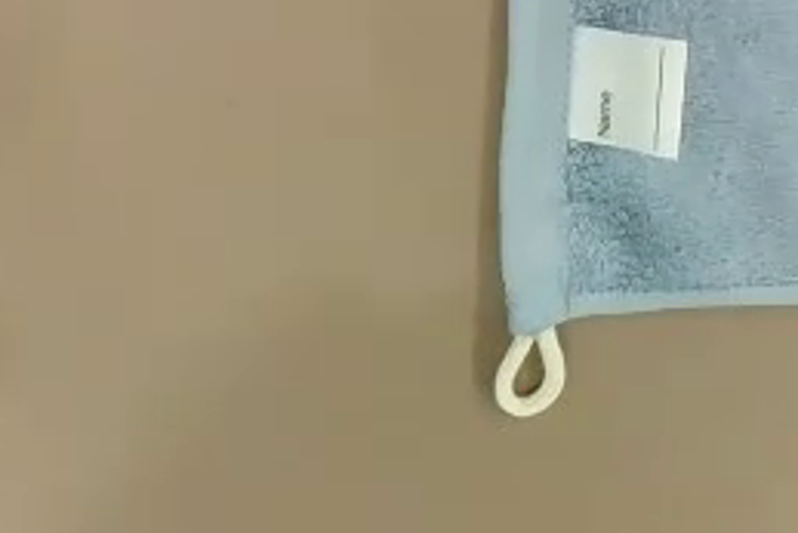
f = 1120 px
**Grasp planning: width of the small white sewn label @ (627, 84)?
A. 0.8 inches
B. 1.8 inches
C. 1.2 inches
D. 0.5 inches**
C.

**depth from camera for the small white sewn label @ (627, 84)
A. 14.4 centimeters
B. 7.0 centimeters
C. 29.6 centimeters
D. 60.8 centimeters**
C.

